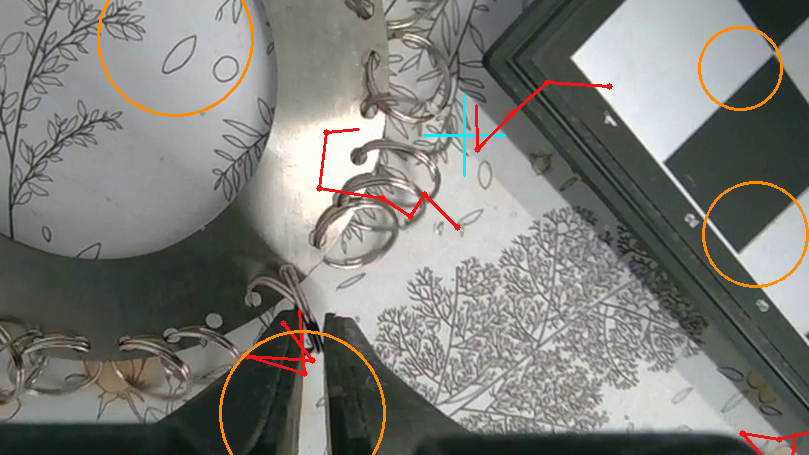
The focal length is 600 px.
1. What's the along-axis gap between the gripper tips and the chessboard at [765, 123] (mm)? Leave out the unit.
36
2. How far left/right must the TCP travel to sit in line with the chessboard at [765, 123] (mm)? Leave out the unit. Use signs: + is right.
+109
